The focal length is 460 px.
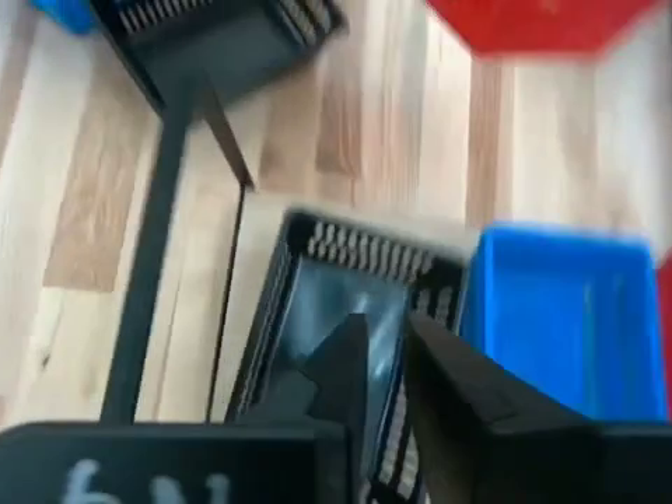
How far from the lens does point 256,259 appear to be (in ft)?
0.971

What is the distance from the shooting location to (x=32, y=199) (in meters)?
0.320

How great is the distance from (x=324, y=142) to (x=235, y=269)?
138 mm

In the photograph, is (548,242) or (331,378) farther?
(548,242)

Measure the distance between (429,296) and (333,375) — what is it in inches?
8.88

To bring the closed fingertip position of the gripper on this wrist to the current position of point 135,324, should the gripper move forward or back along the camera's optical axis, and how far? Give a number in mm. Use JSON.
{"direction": "forward", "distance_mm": 41}

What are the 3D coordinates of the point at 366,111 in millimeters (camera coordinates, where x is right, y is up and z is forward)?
(25, 119, 382)

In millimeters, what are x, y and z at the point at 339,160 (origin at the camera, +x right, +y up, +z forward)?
(3, 74, 369)

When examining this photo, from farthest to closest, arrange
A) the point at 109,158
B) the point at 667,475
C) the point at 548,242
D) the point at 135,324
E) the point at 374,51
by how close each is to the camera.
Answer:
the point at 374,51
the point at 109,158
the point at 548,242
the point at 135,324
the point at 667,475

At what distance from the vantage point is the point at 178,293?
1.069 feet

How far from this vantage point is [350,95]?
382 mm

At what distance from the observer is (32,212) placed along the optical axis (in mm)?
318

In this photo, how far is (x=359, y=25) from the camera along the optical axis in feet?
1.301

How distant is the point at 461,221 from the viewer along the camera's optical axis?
379mm

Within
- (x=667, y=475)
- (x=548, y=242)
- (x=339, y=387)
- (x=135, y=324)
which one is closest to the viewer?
(x=667, y=475)

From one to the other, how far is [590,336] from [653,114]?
0.899 feet

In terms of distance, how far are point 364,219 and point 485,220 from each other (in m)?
0.106

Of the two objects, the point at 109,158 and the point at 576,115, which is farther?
the point at 576,115

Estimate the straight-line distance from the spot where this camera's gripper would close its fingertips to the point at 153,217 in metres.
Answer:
0.096

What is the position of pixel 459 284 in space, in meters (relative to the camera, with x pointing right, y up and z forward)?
(0.073, -0.019, 0.266)

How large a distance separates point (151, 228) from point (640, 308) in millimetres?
281

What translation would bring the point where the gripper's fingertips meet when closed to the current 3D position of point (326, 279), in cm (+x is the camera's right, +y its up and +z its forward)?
(-1.8, 0.1, 19.4)

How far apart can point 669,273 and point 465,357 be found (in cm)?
28.9

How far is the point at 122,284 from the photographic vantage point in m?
0.320

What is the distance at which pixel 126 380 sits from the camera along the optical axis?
14.6 centimetres

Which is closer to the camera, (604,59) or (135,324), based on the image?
(135,324)

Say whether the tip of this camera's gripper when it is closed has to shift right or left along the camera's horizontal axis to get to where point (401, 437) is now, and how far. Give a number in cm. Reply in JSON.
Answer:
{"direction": "right", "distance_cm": 2.8}
